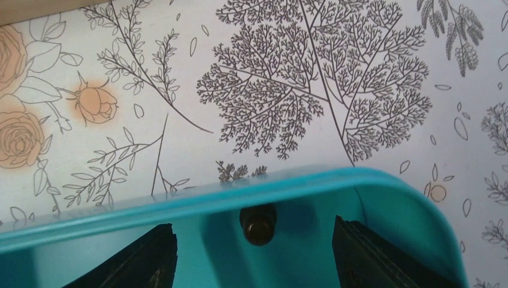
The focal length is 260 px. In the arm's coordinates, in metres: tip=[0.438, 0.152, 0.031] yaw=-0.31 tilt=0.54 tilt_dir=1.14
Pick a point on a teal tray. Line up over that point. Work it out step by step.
Teal tray: pixel (53, 250)
Where the gripper would land: (259, 235)
Gap right in the picture ≈ -0.091 m
Gap up in the picture ≈ -0.010 m
Picture right, in the arm's axes = (cos(yaw), sin(yaw)) = (cos(-0.31), sin(-0.31)) = (0.952, -0.305)
Picture up, in the arm's axes = (-sin(yaw), cos(yaw)) = (0.305, 0.952)
Move = gap right * picture right + gap up * picture up = -0.091 * (0.952, -0.305) + (-0.010) * (0.305, 0.952) = (-0.090, 0.018) m
Target = tip + move = (0.438, 0.152) + (-0.090, 0.018) = (0.348, 0.170) m
Distance to move = sqrt((-0.090)^2 + 0.018^2) = 0.092 m
Already lined up (within 0.02 m)? 0.092 >= 0.02, so no
